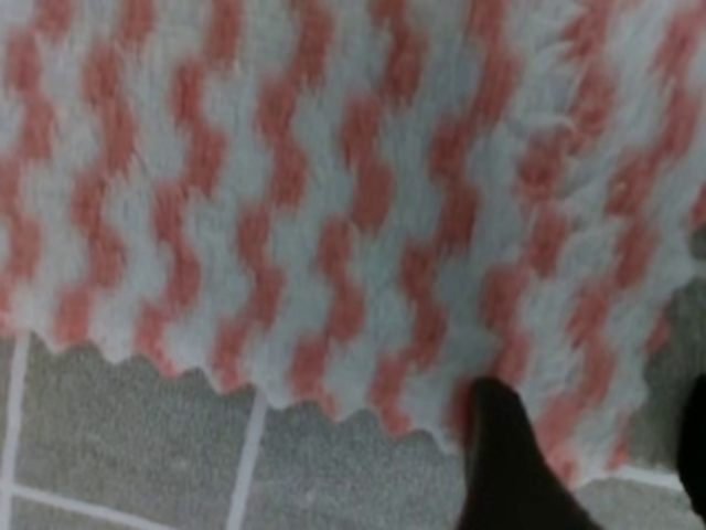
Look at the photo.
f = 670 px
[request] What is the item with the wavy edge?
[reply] A red and white patterned cloth
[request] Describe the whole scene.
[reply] A soft cloth with a wavy red and white pattern fills most of the view. It lies over a grey surface marked with pale lines, like tiles. Dark gripper fingers reach in at the lower right, with one overlapping the edge of the cloth.
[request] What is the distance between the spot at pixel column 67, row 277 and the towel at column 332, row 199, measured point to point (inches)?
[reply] Approximately 2.1 inches
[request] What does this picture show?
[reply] It shows a close, slightly blurry view of a red and white cloth on a grey surface with pale lines, with dark gripper fingers at the lower right.
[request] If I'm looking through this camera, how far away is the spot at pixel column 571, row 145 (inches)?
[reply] Approximately 4.4 inches
